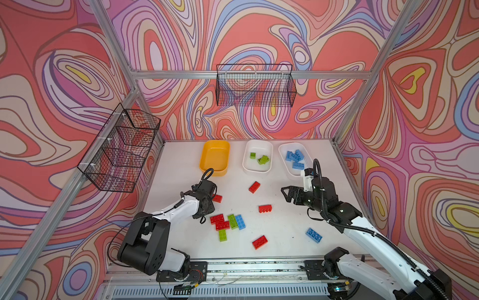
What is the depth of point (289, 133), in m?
1.263
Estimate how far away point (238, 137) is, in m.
1.278
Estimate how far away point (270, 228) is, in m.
0.873
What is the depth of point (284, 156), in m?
1.149
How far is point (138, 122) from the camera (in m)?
1.004
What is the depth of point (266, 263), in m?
0.777
